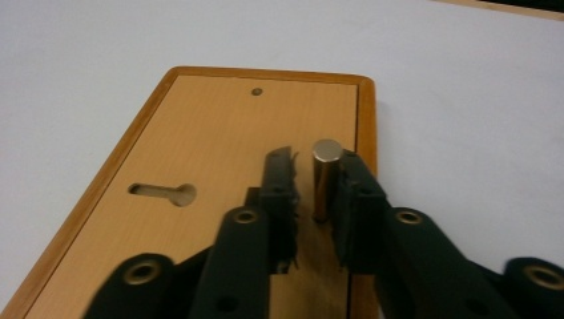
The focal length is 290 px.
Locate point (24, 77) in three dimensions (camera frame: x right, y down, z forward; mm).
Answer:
(-195, -62, 218)

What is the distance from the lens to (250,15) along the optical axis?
25.2 centimetres

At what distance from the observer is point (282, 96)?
0.151 metres

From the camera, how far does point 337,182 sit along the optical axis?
7.8 cm

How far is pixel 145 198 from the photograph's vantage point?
0.118m

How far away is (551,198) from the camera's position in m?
0.128

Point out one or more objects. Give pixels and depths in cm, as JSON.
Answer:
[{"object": "upright metal peg", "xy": [326, 174], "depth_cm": 7.2}, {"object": "wooden board", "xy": [201, 133], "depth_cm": 13.9}]

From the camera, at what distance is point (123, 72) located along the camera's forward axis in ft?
0.697

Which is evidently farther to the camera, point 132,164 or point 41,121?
point 41,121

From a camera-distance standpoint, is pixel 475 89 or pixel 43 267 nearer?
pixel 43 267

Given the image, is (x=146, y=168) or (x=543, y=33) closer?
(x=146, y=168)

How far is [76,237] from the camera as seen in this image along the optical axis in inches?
4.30

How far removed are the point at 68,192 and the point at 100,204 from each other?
4.9 cm

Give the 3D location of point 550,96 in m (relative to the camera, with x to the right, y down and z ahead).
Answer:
(0.156, -0.037, 0.167)

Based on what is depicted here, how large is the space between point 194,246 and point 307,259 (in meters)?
0.035

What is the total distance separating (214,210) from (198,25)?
0.198m

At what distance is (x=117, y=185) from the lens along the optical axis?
12.3 centimetres
